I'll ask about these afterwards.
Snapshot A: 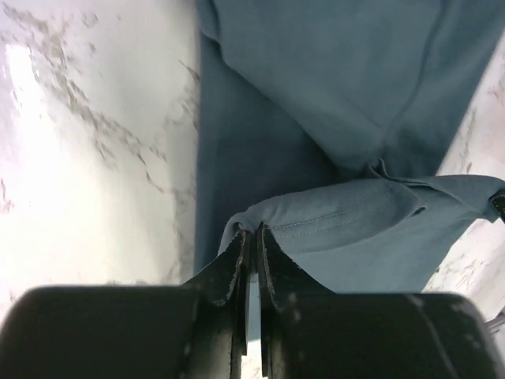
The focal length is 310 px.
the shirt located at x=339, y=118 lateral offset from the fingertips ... Right by 5.3 cm
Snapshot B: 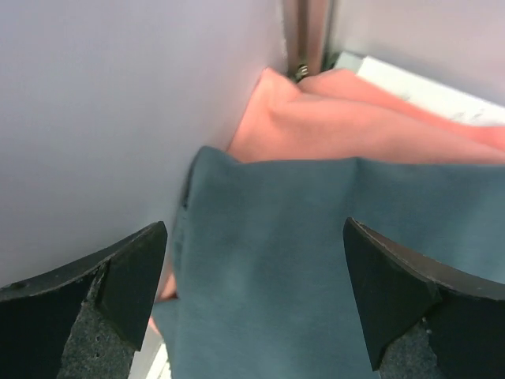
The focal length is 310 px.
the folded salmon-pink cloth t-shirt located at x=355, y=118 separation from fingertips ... 11.5 cm
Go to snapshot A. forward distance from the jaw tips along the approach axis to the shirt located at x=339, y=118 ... 7.4 cm
